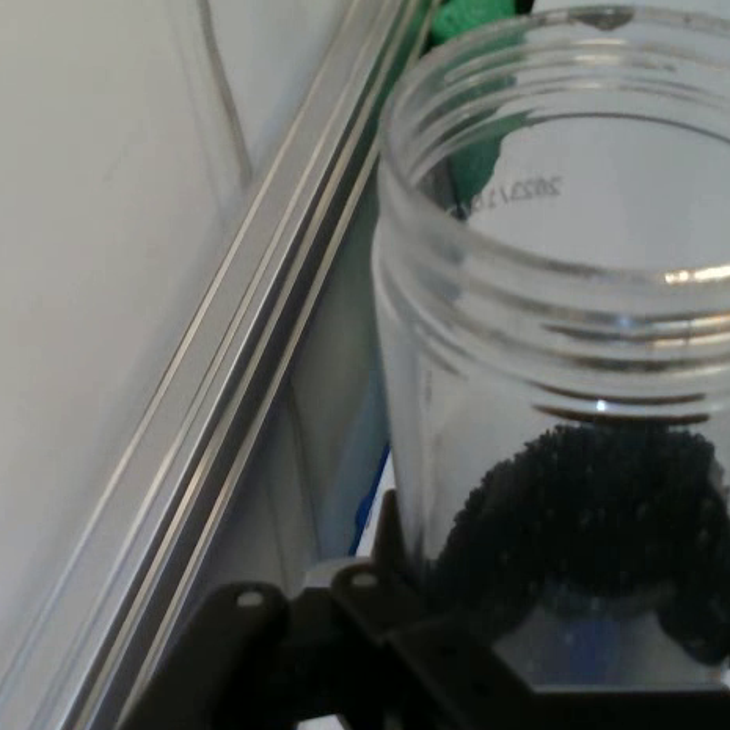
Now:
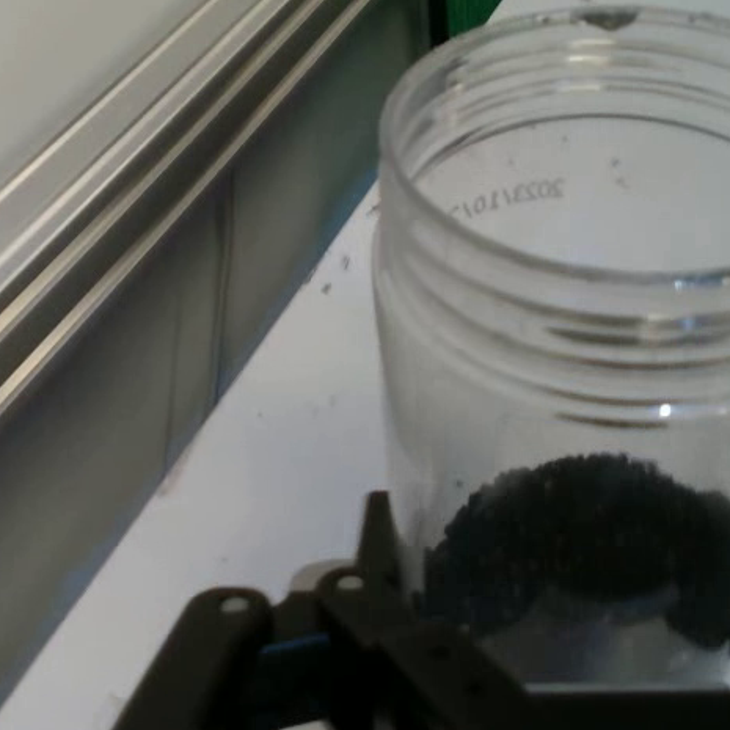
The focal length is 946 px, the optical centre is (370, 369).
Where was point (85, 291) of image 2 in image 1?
[195, 540]
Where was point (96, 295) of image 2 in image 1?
[204, 539]
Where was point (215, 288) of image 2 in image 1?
[295, 453]
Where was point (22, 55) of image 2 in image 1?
[98, 353]
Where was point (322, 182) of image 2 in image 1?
[363, 321]
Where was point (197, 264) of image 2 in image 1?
[275, 443]
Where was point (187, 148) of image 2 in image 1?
[246, 393]
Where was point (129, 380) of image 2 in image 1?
[244, 562]
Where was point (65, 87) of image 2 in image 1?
[136, 358]
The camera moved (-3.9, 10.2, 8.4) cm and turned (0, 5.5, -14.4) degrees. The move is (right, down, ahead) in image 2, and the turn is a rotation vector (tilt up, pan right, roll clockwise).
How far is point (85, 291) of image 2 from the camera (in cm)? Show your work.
Same point in image 1: (195, 540)
Lens distortion: small
With the camera's turn undone = (195, 540) rotated by (0, -5.5, 14.4) degrees = (62, 483)
Shift in y = 483 − 291 = 192 px
Pixels from centre = 483 − 369 = 114 px
Depth = (focal length × move down − pixels from centre × move ahead) ÷ shift = (946 × 10.2 − 114 × 8.4) ÷ 192 = (9649.2 − 957.6) ÷ 192 = 8691.6 ÷ 192 = 45.3 cm
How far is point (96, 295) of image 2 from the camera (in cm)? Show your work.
Same point in image 1: (204, 539)
Lens distortion: small
With the camera's turn undone = (204, 539) rotated by (0, -5.5, 14.4) degrees = (71, 484)
Shift in y = 484 − 295 = 189 px
Pixels from centre = 484 − 369 = 115 px
Depth = (focal length × move down − pixels from centre × move ahead) ÷ shift = (946 × 10.2 − 115 × 8.4) ÷ 189 = (9649.2 − 966) ÷ 189 = 8683.2 ÷ 189 = 45.9 cm
